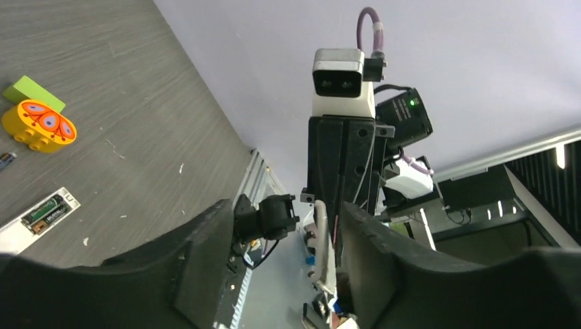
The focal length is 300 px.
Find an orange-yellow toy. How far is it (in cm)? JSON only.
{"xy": [39, 128], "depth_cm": 33.5}
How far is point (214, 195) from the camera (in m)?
0.651
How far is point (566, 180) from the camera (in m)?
3.034
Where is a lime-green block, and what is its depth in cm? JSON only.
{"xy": [25, 90], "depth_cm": 34.2}
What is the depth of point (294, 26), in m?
0.716
